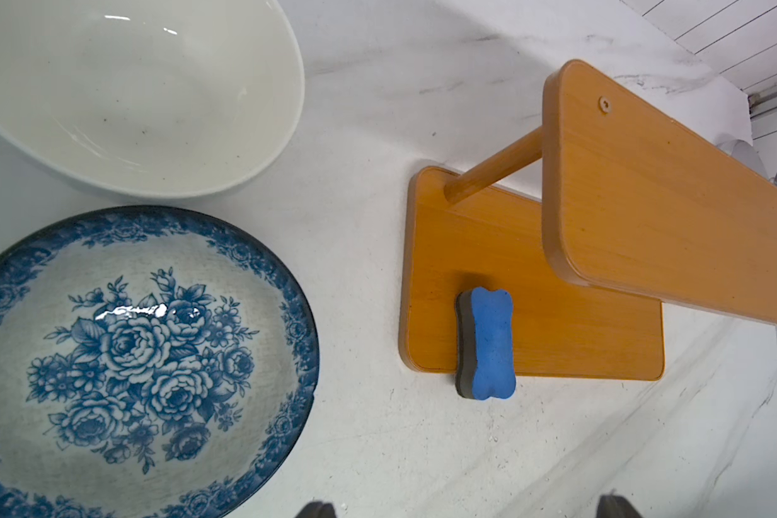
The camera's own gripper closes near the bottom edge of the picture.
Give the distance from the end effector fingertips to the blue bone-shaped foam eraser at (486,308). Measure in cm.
19.4 cm
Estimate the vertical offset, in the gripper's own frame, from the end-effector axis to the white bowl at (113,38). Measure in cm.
up: 9.1 cm
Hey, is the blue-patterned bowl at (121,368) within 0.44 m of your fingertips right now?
yes
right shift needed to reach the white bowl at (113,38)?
no
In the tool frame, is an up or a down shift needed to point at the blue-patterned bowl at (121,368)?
down
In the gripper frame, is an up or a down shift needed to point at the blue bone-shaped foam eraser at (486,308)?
down
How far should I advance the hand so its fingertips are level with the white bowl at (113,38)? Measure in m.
0.173 m
